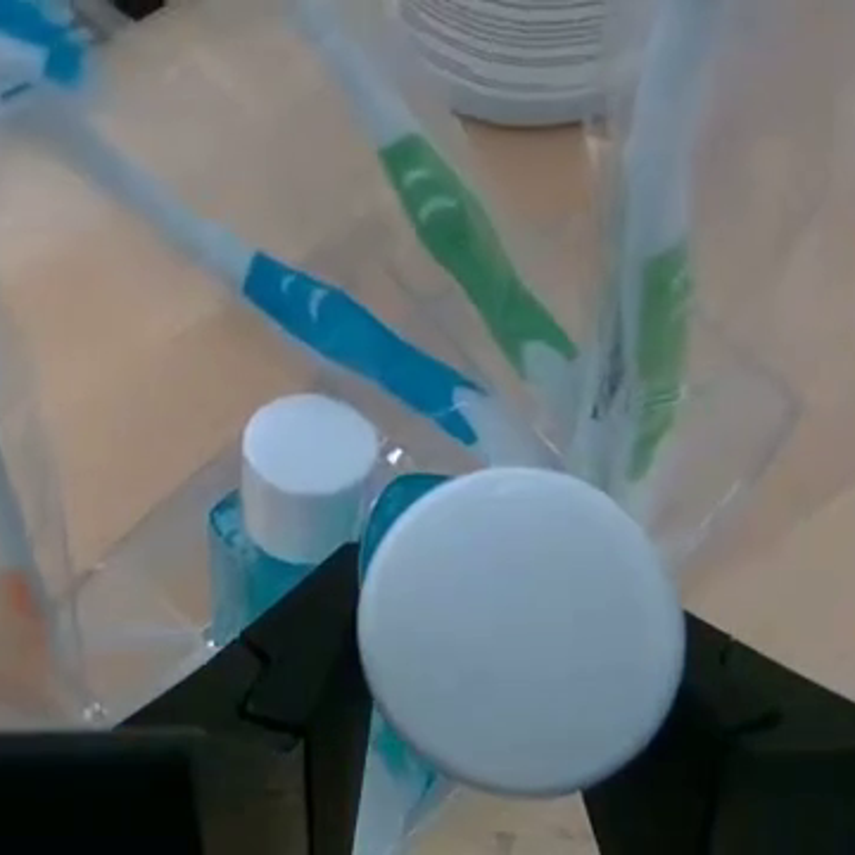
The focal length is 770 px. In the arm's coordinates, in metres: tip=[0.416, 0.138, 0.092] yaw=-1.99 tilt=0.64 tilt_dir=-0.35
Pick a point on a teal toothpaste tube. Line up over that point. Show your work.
Teal toothpaste tube: at (518, 628)
Spot straight below the gripper: (455, 569)
Error right in the image ≈ 0.004 m
Error up in the image ≈ -0.010 m
Image right, in the arm's axes = (cos(yaw), sin(yaw)) = (cos(-1.99), sin(-1.99)) = (-0.407, -0.913)
Image up, in the arm's axes = (-sin(yaw), cos(yaw)) = (0.913, -0.407)
Move = error right · image right + error up · image up = 0.004 · (-0.407, -0.913) + (-0.010) · (0.913, -0.407) = (-0.011, 0.000) m
New position = tip + move = (0.416, 0.138) + (-0.011, 0.000) = (0.405, 0.138) m
Distance to move = √((-0.011)² + 0.000²) = 0.011 m
Lined up to begin with (within 0.02 m)? 0.011 < 0.02, so yes
